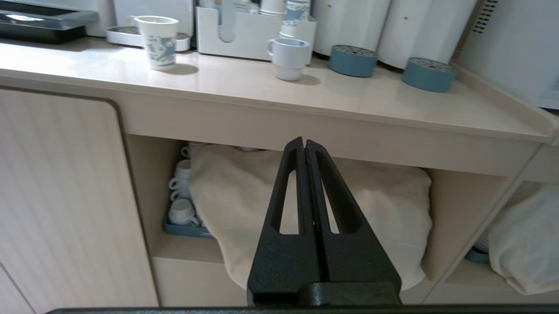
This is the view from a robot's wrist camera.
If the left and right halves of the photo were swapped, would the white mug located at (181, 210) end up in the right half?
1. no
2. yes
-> 2
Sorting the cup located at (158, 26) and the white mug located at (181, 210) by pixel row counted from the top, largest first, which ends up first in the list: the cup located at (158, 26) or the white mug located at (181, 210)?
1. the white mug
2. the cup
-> 1
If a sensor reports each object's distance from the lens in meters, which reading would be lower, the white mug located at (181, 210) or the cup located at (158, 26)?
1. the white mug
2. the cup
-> 2
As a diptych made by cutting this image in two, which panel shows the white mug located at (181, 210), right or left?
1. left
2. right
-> 1
